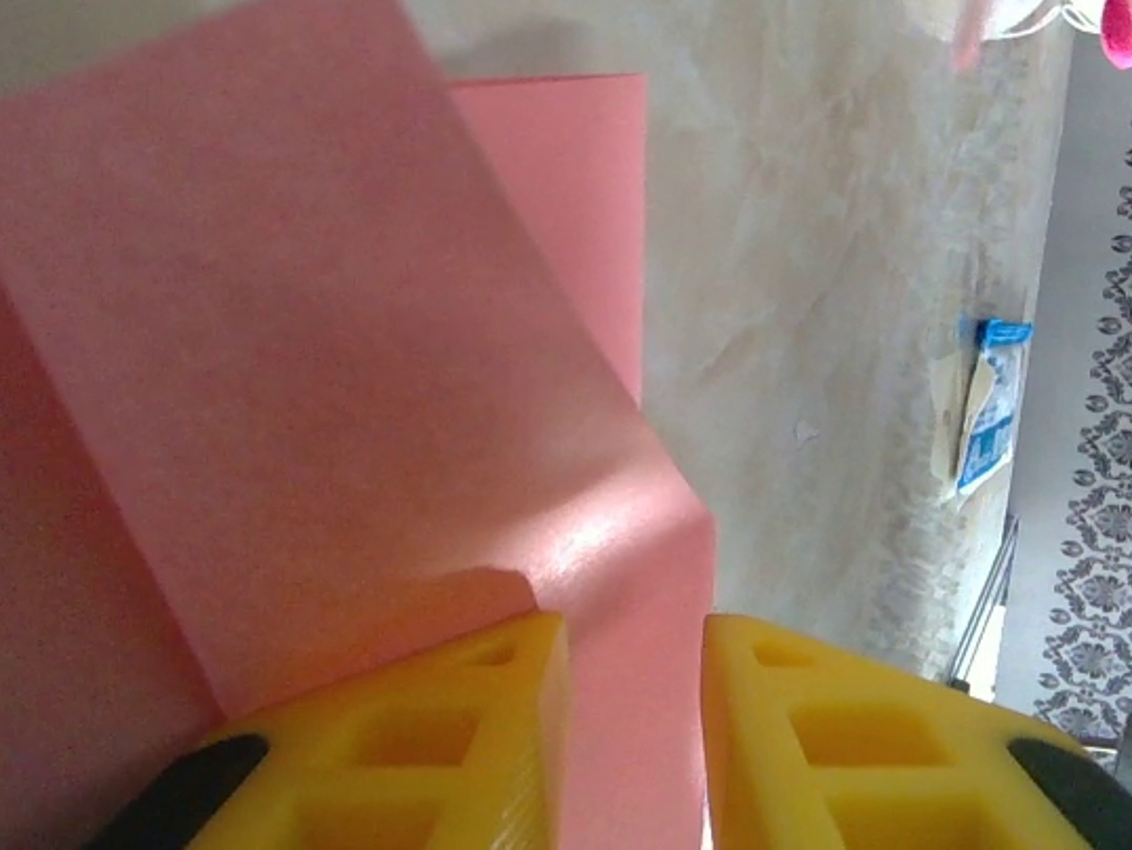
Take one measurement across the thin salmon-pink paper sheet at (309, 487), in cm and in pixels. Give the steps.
Real size ≈ 4.8 cm
Opposite edges: (151, 573), (588, 337)
Size in the image = sqrt((588 - 151)^2 + (573 - 337)^2) = 497 px
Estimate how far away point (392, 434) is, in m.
0.073
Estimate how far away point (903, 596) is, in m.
0.311
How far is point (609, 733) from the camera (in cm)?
11.0
